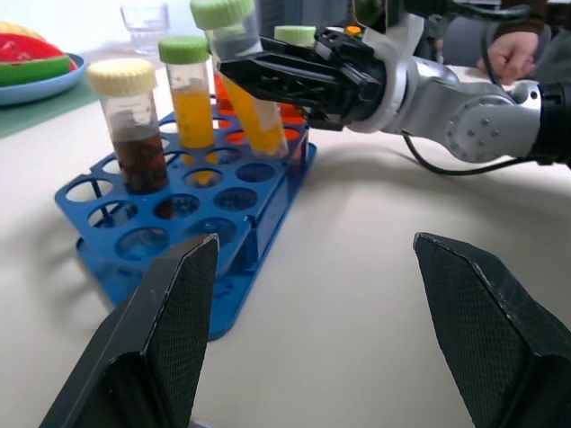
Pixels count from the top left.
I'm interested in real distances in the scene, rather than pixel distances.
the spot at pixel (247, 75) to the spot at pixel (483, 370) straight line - 197 mm
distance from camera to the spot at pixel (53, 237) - 251 mm
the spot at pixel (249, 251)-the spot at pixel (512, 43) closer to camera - The spot at pixel (249, 251)
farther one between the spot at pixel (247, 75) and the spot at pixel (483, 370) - The spot at pixel (247, 75)
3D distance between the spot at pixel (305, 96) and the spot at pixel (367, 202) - 108 mm
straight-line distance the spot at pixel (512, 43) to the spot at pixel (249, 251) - 690 mm
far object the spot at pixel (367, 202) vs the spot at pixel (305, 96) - The spot at pixel (367, 202)
